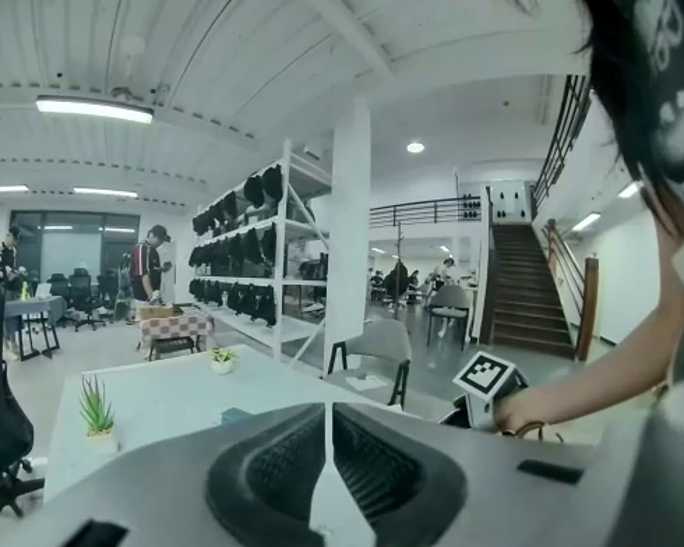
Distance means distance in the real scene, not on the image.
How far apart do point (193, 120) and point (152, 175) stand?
210.4 centimetres

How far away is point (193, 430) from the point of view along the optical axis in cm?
27.2

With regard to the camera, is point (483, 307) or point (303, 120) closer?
point (303, 120)

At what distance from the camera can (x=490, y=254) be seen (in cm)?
258.2

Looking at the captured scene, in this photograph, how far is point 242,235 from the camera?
1.63m

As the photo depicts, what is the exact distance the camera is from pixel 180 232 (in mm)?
4439

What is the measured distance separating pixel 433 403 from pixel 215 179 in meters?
4.79

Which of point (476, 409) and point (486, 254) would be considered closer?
point (476, 409)

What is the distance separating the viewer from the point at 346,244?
1613 millimetres

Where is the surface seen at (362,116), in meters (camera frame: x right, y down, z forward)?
(0.199, -1.412, 1.692)

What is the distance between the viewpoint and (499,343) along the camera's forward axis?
2.44m

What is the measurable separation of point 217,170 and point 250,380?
4068mm

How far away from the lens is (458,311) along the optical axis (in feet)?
7.94

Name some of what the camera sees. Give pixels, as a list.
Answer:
- stapler (232, 416)

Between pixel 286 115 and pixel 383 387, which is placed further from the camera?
pixel 286 115

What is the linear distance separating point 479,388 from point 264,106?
114.94 inches

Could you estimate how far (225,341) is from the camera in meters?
2.47

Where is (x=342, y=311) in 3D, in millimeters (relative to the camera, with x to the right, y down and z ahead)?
(7, 294, 1592)
